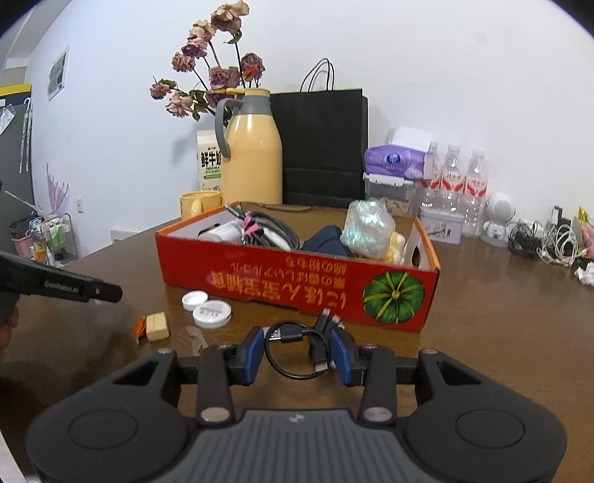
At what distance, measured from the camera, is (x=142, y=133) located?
2.970ft

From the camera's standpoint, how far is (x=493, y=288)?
0.34 metres

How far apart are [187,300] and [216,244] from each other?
7.2 centimetres

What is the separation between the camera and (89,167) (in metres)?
1.11

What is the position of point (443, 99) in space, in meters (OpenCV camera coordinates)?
(0.366, -0.427, 0.531)

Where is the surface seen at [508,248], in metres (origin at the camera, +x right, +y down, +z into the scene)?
(0.514, -0.047, 0.533)

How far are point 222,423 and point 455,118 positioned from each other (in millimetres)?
761

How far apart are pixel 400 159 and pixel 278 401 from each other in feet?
1.69

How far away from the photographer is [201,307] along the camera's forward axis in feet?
0.91

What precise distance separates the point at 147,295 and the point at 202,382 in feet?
0.96

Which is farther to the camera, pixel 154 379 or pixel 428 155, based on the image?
pixel 428 155

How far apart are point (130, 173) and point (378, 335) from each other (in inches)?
47.69

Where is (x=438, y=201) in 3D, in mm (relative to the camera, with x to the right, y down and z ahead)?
(342, -163, 598)

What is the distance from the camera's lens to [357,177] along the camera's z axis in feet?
1.94

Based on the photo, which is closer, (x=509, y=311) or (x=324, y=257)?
(x=324, y=257)

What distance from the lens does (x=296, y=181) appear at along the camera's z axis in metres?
0.66

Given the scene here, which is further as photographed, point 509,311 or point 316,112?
point 316,112

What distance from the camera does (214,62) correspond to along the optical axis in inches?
27.55

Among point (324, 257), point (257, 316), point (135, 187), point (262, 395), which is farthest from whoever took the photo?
point (135, 187)

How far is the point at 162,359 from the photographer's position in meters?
0.08

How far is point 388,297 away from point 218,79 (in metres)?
0.60

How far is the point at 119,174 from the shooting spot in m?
1.03

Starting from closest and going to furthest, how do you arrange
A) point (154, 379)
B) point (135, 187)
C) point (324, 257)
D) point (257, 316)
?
1. point (154, 379)
2. point (324, 257)
3. point (257, 316)
4. point (135, 187)
